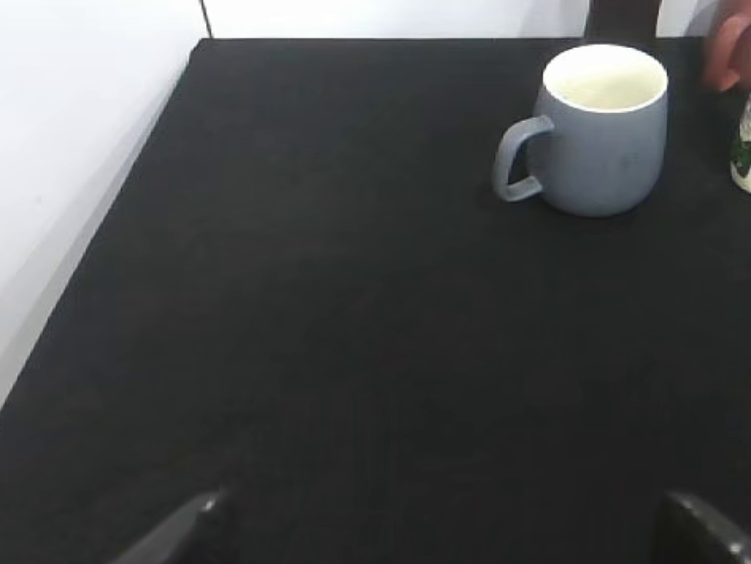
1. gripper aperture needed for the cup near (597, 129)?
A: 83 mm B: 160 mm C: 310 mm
A
